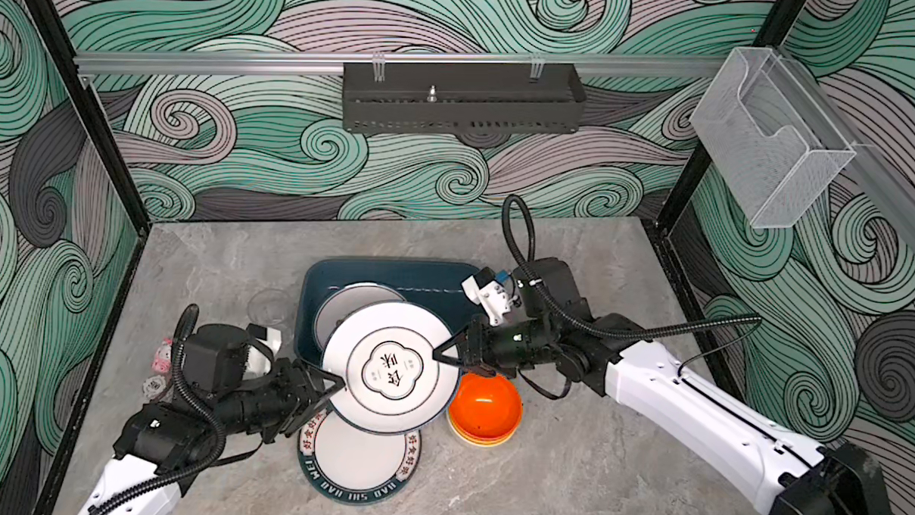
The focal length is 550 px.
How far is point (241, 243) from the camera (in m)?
1.214
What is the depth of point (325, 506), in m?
0.844
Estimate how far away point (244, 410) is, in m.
0.625
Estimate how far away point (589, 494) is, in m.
0.862
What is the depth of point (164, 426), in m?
0.537
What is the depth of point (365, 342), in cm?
81.4
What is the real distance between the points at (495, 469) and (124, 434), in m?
0.584
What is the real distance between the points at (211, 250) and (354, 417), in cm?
61.5
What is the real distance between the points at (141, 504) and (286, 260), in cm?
73.6
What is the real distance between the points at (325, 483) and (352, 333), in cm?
24.3
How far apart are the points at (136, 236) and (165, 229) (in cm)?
8.7
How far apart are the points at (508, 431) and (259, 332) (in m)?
0.398
